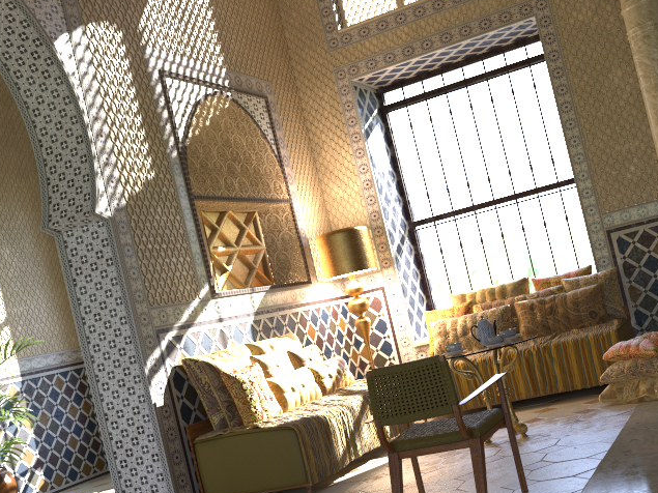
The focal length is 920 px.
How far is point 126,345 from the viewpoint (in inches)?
362

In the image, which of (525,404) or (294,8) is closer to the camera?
(525,404)

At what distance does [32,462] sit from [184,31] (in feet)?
23.4

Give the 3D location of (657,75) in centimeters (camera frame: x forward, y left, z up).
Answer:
(1079, -392, 205)

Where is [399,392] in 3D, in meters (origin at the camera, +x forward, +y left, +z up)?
(6.41, -0.50, -1.03)

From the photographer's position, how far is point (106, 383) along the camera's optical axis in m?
9.31

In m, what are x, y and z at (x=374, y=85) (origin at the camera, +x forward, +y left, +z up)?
(14.14, -0.70, 2.45)

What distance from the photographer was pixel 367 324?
41.4 feet

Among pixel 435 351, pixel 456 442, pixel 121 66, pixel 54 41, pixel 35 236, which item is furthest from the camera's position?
pixel 35 236

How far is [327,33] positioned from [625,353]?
6648 millimetres

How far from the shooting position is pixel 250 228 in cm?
1226

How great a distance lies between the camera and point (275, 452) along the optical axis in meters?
8.93

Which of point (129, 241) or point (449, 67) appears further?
point (449, 67)

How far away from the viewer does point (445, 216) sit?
13951 millimetres

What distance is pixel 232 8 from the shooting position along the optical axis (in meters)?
12.7

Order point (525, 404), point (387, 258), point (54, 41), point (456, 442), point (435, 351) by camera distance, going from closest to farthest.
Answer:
point (456, 442) < point (54, 41) < point (525, 404) < point (435, 351) < point (387, 258)

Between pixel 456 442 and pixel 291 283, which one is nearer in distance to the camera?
pixel 456 442

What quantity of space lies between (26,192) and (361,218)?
233 inches

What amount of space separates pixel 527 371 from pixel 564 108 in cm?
363

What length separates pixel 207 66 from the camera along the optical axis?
11.7 meters

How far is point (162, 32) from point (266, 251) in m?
3.11

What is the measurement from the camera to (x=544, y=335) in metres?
11.6

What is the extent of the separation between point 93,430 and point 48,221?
7199mm
